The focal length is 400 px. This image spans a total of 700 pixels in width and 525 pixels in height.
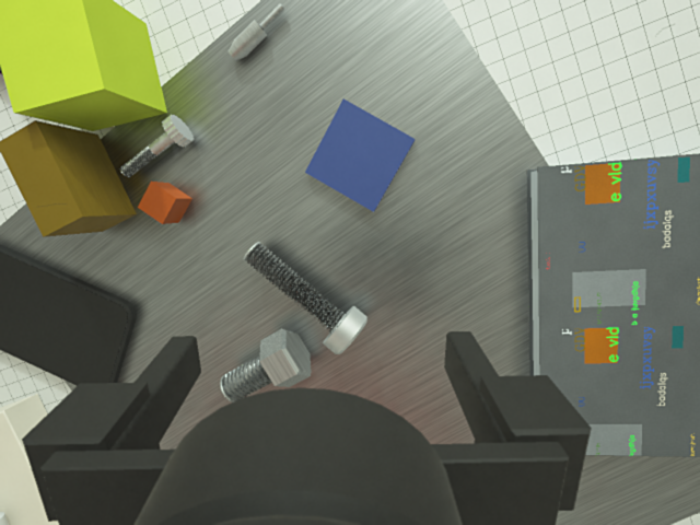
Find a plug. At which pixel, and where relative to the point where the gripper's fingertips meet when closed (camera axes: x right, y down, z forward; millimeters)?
[252,35], offset (-47, -171, 78)

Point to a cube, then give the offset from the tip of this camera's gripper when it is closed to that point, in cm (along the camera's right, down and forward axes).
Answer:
(164, 202), offset (-10.6, -7.3, 9.1)

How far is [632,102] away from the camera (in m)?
0.227

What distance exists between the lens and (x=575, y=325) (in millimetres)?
228

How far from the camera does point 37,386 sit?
31.0 centimetres

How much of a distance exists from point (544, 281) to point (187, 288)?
22.9cm

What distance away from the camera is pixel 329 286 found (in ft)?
0.873

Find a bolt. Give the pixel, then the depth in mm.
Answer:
(306, 298), 247 mm

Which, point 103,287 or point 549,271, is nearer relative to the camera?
point 549,271

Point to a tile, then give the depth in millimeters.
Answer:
[359, 155], 245 millimeters

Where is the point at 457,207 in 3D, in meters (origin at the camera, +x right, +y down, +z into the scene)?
(0.066, -0.034, 0.248)

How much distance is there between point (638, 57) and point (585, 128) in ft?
0.146

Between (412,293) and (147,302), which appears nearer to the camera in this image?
(412,293)

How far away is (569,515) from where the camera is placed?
266 millimetres

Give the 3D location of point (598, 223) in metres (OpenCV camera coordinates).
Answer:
(0.135, -0.021, 0.219)

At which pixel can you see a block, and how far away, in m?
(66, 179), 0.231 m

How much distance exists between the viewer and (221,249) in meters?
0.273

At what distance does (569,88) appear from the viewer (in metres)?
0.230

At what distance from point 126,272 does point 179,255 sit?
0.143 feet

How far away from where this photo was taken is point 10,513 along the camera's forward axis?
0.972ft

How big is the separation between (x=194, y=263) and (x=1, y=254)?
14.2 cm

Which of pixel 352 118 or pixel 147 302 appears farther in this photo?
pixel 147 302
